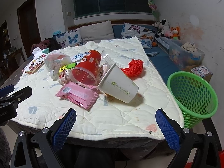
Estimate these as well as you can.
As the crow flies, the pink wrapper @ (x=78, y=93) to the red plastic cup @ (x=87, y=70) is three inches.
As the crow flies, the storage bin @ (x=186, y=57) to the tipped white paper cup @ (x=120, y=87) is thirty-seven inches.
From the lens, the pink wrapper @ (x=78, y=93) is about ten inches away.
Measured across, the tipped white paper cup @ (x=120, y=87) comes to two inches.
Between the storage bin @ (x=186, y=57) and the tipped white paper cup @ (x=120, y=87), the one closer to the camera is the tipped white paper cup.
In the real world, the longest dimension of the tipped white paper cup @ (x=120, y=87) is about three inches.
